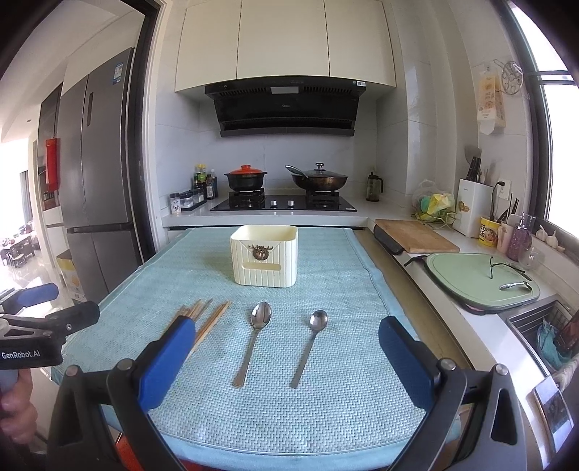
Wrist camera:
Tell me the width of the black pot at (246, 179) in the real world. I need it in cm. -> About 20.3 centimetres
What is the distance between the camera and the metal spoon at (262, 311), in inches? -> About 17.1 inches
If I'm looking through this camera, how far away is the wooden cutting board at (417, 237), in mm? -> About 648 millimetres
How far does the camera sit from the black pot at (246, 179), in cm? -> About 116.0 centimetres
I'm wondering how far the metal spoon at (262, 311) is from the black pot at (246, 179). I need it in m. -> About 0.904 metres
